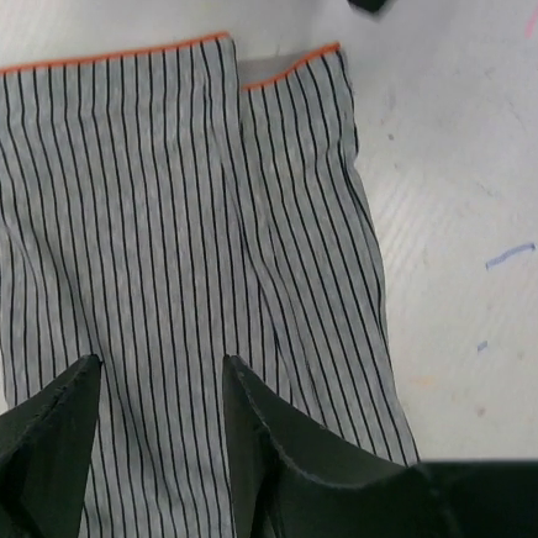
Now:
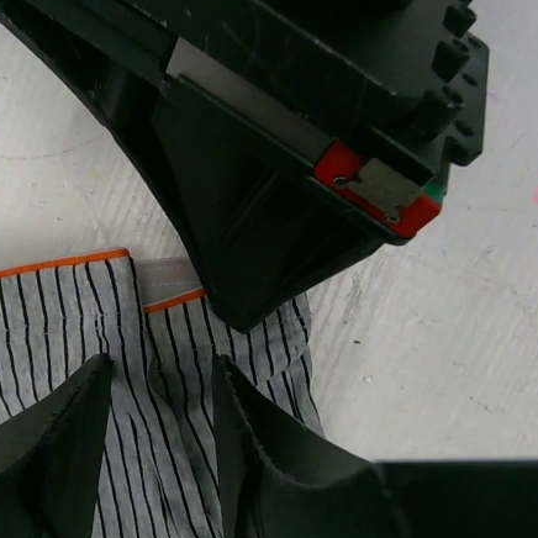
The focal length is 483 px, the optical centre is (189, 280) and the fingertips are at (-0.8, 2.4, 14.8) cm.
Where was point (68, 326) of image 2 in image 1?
[181, 95]
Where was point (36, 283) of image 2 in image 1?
[162, 59]
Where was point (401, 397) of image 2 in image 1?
[424, 182]
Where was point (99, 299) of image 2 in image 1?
[209, 69]
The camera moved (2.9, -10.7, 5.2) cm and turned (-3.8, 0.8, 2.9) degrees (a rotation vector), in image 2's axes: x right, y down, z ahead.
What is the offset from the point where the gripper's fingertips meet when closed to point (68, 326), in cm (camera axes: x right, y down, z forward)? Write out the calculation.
Same point in image 1: (181, 95)
Lens distortion: small
Without the rotation = (181, 95) rotated by (3.8, -0.8, -2.9) degrees = (163, 58)
Shift in y = 58 - 326 = -268 px
Pixels from centre = 58 - 280 = -222 px
Depth = (focal length * move down - pixels from centre * move ahead) / shift = (483 * (-10.7) - (-222) * 5.2) / (-268) = (-5168.1 - (-1154.4)) / (-268) = -4013.7 / (-268) = 15.0 cm
Right of the camera = (x - centre x) * depth / focal length = (68 - 189) * 15.0 / 483 = -3.8 cm
Down from the camera = (y - centre y) * depth / focal length = (326 - 280) * 15.0 / 483 = 1.4 cm
From the fingertips = (right, down, depth) - fingertips = (-3.8, 1.4, 15.0) - (-0.8, 2.4, 14.8) = (-3.0, -1.0, 0.2) cm
Is that point where the fingertips would close? maybe
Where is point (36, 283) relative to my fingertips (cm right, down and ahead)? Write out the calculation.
Same point in image 1: (162, 59)
Lens distortion: small
Without the rotation = (162, 59) rotated by (3.8, -0.8, -2.9) degrees = (142, 21)
Shift in y = 21 - 283 = -262 px
Pixels from centre = 21 - 280 = -259 px
Depth = (focal length * move down - pixels from centre * move ahead) / shift = (483 * (-10.7) - (-259) * 5.2) / (-262) = (-5168.1 - (-1346.8)) / (-262) = -3821.3 / (-262) = 14.6 cm
Right of the camera = (x - centre x) * depth / focal length = (36 - 189) * 14.6 / 483 = -4.6 cm
Down from the camera = (y - centre y) * depth / focal length = (283 - 280) * 14.6 / 483 = 0.1 cm
From the fingertips = (right, down, depth) - fingertips = (-4.6, 0.1, 14.6) - (-0.8, 2.4, 14.8) = (-3.8, -2.3, -0.2) cm
Is that point where the fingertips would close? no
